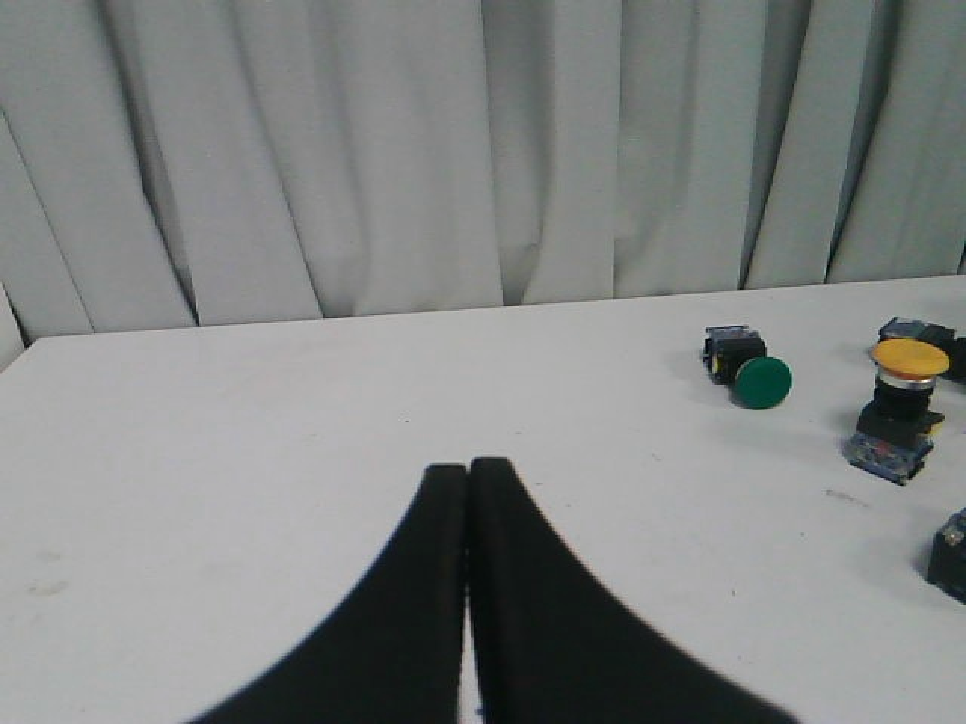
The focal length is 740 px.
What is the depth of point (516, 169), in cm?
63.6
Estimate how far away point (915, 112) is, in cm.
60.8
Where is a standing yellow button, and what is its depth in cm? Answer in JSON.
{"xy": [901, 409], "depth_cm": 44.6}
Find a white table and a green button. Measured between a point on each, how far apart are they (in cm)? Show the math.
White table: pixel (228, 454), depth ≈ 52.8 cm
Green button: pixel (750, 373), depth ≈ 52.2 cm
Difference across the image ≈ 37.3 cm
Depth difference = 52.8 - 52.2 = 0.6 cm
Distance = sqrt(difference across the image^2 + depth difference^2) = sqrt(37.3^2 + 0.6^2) = 37.3 cm
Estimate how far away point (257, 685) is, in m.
0.06
